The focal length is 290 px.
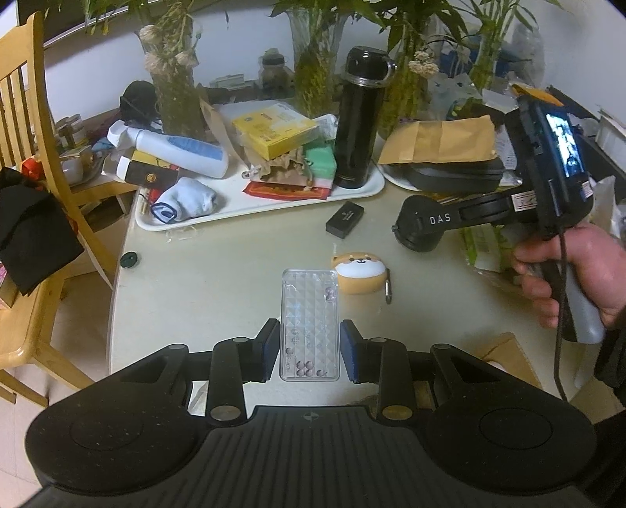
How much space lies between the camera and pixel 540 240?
16.3 cm

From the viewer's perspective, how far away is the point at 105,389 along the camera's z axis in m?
0.059

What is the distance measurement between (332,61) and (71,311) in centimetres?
109.0

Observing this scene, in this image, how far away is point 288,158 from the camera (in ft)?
1.318

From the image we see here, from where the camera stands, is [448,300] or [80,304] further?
[80,304]

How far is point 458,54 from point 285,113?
0.873 meters

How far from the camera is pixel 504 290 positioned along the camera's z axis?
370 millimetres

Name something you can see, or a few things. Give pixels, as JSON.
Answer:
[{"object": "clear plastic case", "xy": [309, 324]}, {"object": "chair", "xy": [27, 129]}]

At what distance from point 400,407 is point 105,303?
1035 millimetres

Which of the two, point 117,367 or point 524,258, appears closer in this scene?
point 524,258

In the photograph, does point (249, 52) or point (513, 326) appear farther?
point (249, 52)

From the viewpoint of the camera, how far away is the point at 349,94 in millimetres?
368

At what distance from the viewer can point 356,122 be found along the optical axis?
39.9cm

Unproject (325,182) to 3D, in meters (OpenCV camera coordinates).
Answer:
(0.023, -0.126, 0.455)

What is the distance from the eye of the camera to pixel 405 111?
55.5 cm

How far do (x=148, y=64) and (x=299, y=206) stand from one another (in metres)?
0.307

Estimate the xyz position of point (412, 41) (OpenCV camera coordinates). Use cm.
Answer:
(19.9, -43.2, 42.5)

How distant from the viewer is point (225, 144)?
448 millimetres
